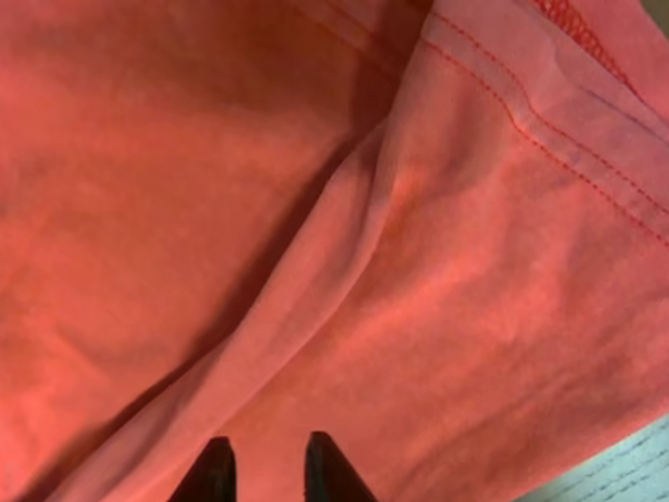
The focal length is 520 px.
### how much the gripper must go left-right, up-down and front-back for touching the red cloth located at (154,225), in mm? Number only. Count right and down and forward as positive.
(-41, -13, +109)

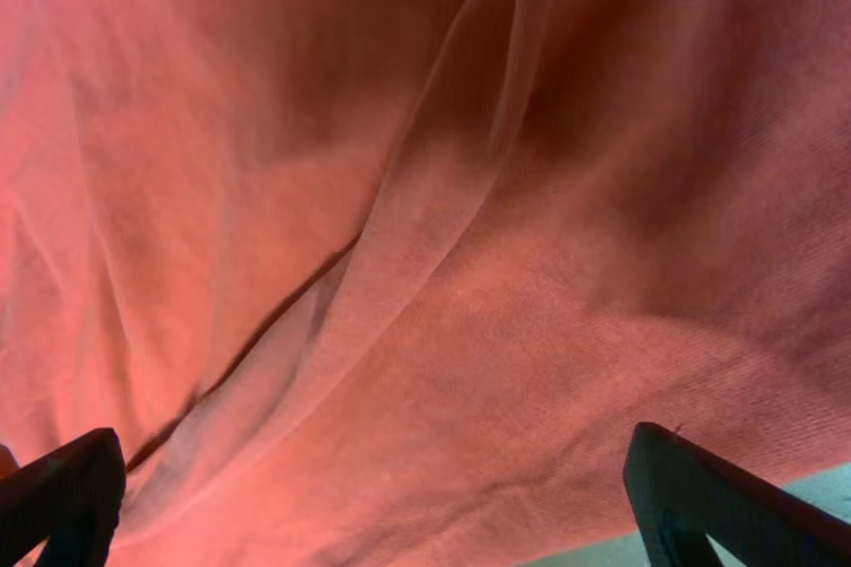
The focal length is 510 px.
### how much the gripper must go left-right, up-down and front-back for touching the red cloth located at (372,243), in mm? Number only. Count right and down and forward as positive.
(+0, -22, +60)

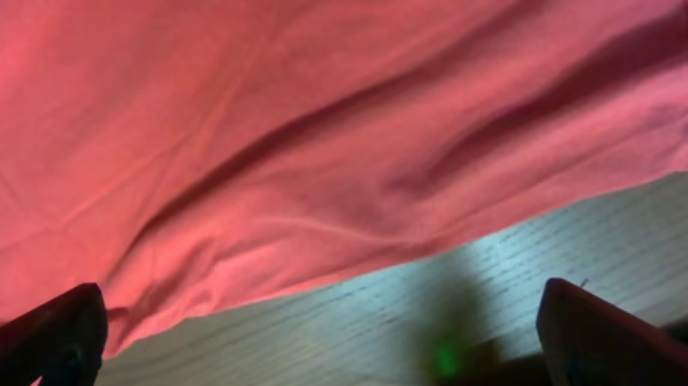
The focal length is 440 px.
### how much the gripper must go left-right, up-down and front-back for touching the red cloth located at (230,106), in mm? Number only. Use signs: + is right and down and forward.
(-46, +0, +146)

